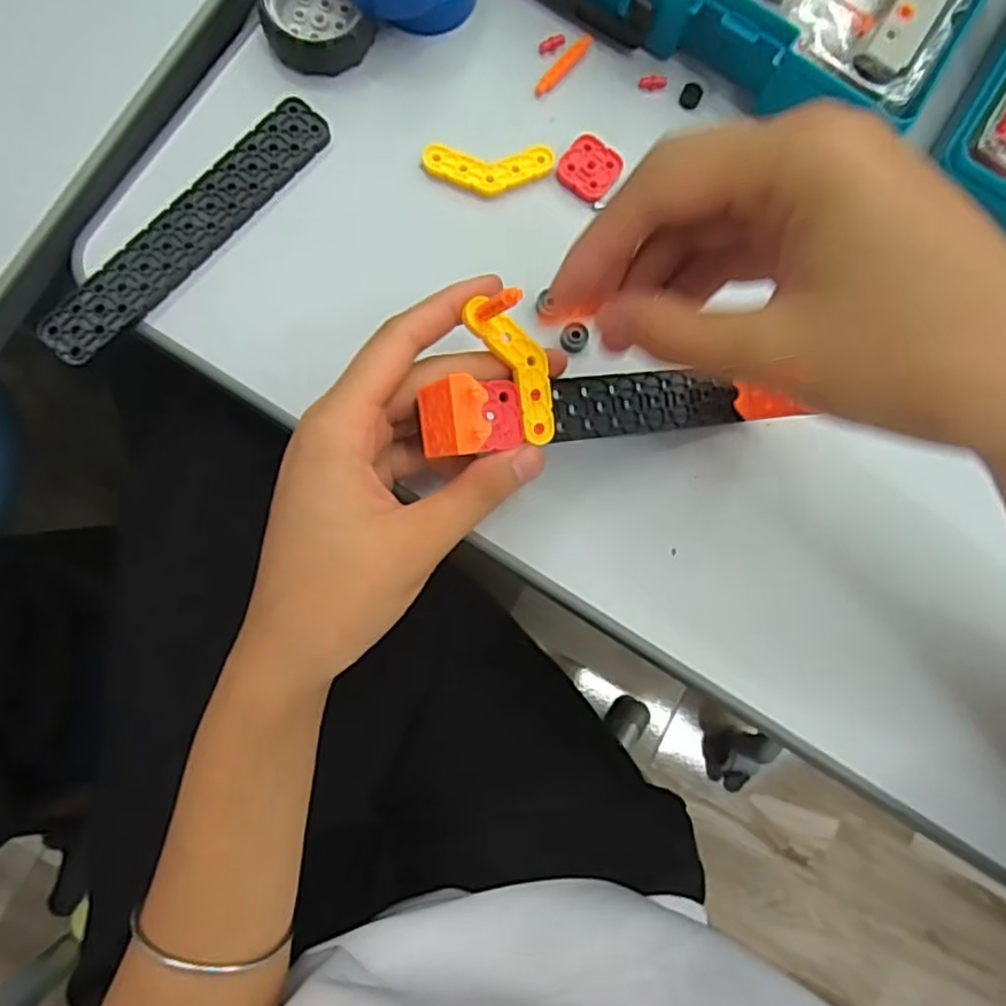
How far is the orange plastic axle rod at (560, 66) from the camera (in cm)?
32.8
